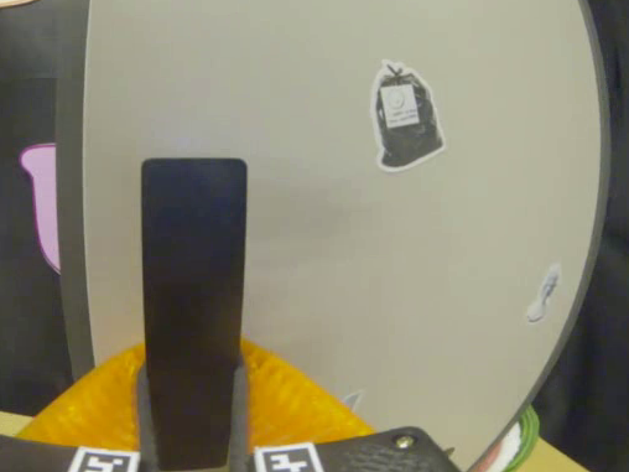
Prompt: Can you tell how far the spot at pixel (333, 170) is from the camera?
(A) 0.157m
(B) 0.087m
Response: A

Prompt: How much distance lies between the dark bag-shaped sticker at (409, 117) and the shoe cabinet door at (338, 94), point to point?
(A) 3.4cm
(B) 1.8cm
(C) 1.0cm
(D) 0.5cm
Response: A

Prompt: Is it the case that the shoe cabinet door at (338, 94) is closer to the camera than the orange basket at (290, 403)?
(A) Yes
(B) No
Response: B

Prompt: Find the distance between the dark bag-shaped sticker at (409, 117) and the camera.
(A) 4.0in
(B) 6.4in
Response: B

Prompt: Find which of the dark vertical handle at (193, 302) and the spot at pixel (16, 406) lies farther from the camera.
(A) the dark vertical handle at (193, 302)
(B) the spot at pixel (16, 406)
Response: B

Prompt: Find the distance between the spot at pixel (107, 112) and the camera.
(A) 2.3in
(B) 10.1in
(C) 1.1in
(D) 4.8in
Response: D

